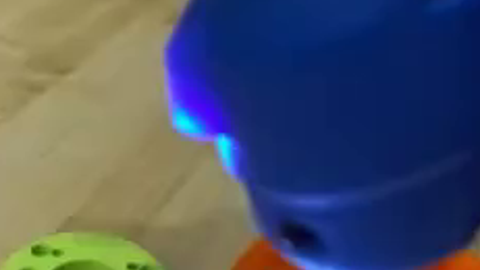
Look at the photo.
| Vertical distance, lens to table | 11 inches |
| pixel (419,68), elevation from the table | 10 inches |
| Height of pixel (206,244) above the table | 0 inches |
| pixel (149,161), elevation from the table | 0 inches |
